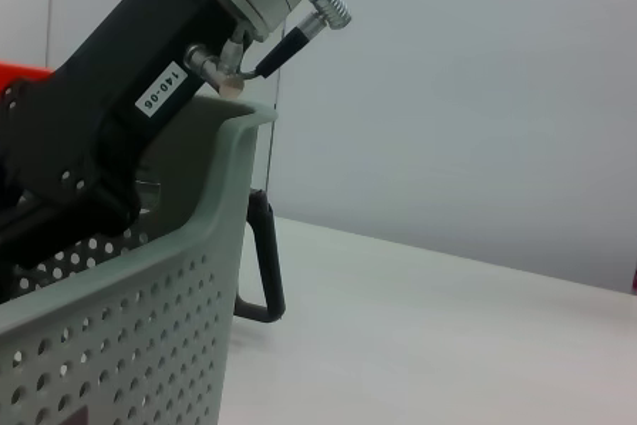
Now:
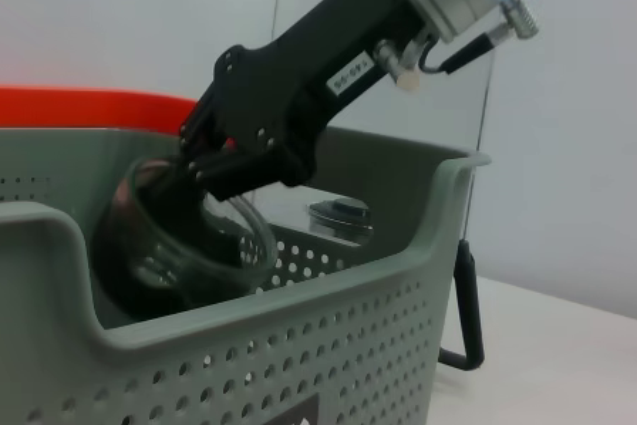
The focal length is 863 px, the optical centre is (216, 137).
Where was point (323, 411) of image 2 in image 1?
[94, 423]
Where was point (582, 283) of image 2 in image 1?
[376, 218]
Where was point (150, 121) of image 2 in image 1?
out of view
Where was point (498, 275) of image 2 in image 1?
[299, 215]
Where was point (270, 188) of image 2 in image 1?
hidden
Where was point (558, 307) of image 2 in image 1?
[355, 244]
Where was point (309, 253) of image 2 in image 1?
hidden
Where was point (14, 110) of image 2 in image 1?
out of view
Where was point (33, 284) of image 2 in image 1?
out of view
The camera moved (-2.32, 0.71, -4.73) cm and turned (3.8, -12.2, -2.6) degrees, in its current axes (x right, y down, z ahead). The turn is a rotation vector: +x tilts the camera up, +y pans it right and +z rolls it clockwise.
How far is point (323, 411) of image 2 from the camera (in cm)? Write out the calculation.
In image 1: (94, 423)
Lens distortion: small
Corrected for the turn = (94, 423) rotated by (-3.8, 12.2, 2.6) degrees = (264, 484)
Parallax in y = 484 - 411 = 73 px
Pixels from centre = 484 - 137 = 347 px
Depth = (focal length * move down - pixels from centre * move ahead) / parallax = (863 * 0.71 - 347 * (-4.73)) / 73 = (612.73 - (-1641.31)) / 73 = 2254.04 / 73 = 30.9 cm
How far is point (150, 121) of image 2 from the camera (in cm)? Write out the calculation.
In image 1: out of view, so can't triangulate
Estimated depth ~ 54.7 cm
